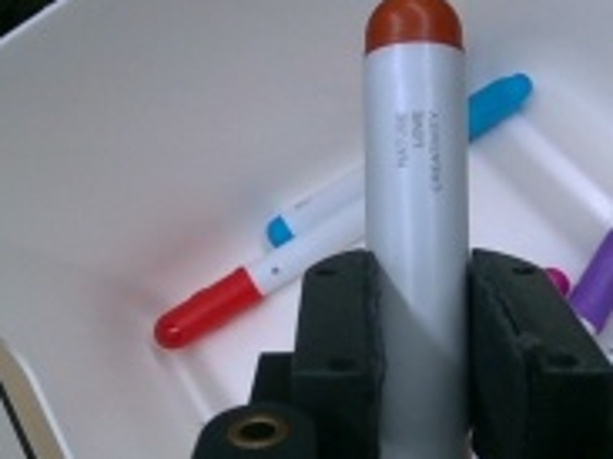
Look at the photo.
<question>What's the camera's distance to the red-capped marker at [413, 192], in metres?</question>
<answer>0.102</answer>
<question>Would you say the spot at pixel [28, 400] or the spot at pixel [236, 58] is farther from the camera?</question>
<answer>spot at pixel [236, 58]</answer>
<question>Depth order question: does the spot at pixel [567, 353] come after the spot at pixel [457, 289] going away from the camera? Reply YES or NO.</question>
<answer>NO</answer>
